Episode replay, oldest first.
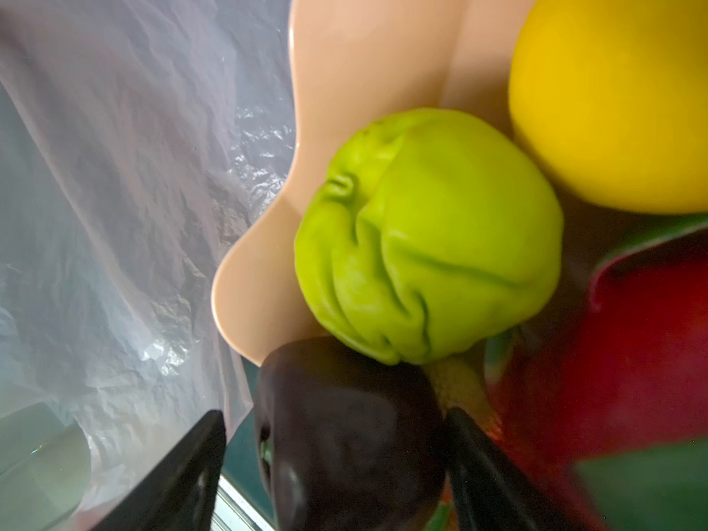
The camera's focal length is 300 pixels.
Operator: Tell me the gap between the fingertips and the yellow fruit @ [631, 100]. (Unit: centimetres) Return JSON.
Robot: {"value_cm": 10.1}
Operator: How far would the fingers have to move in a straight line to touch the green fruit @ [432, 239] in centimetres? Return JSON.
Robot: {"value_cm": 6.6}
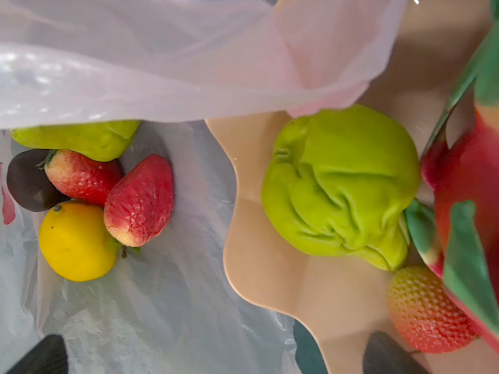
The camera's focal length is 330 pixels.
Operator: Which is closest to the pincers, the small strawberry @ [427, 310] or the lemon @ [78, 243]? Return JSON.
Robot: {"value": "small strawberry"}
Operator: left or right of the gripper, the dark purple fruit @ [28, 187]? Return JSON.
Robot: {"value": "left"}
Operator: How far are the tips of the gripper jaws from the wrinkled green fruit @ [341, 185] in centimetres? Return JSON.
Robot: {"value_cm": 7.7}
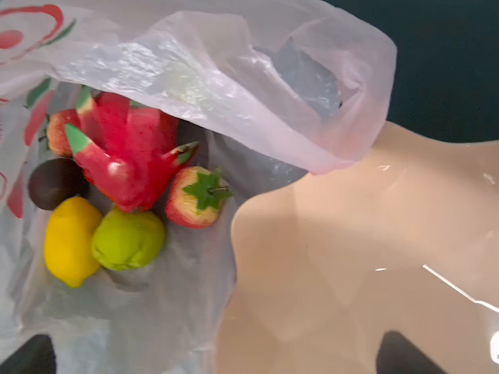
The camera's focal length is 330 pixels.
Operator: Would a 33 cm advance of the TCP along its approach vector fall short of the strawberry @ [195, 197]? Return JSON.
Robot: {"value": false}
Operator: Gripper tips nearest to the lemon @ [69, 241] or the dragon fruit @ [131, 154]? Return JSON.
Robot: {"value": "dragon fruit"}
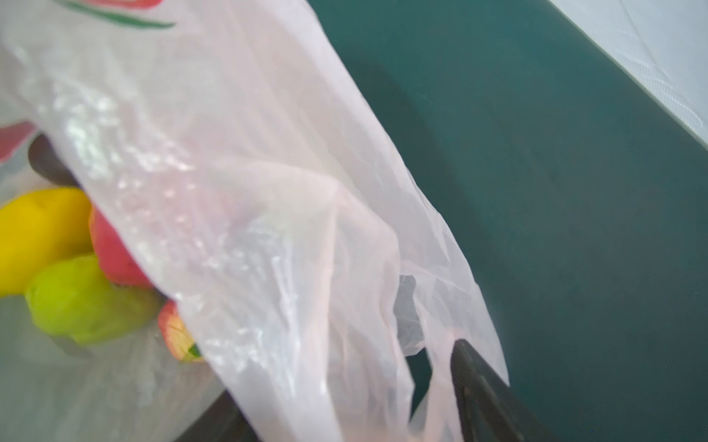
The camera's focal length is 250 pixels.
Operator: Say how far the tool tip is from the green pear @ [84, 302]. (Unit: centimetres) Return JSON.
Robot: {"value_cm": 18.5}
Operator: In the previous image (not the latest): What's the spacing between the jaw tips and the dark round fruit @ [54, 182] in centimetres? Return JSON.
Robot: {"value_cm": 32.0}
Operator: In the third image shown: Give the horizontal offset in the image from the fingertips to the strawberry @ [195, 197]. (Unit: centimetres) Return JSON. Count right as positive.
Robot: {"right_cm": -0.7}
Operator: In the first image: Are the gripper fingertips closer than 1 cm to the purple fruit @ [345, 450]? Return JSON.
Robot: {"value": false}
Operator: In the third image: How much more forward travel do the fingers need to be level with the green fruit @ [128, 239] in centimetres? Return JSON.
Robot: {"value_cm": 18.1}
